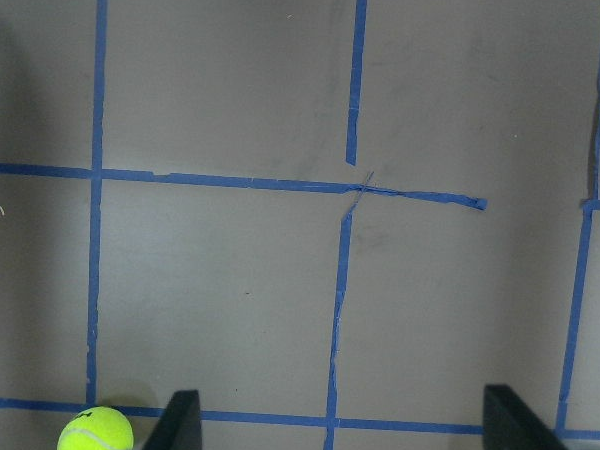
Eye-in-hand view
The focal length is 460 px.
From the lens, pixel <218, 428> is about 47.4 cm away.
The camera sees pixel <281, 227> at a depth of 45.5 cm.
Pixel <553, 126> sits 44.8 cm from the camera.
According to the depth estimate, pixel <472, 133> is 44.8 cm from the camera.
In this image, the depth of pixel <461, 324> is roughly 46.6 cm.
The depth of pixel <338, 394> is 47.2 cm.
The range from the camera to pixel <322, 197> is 45.3 cm.
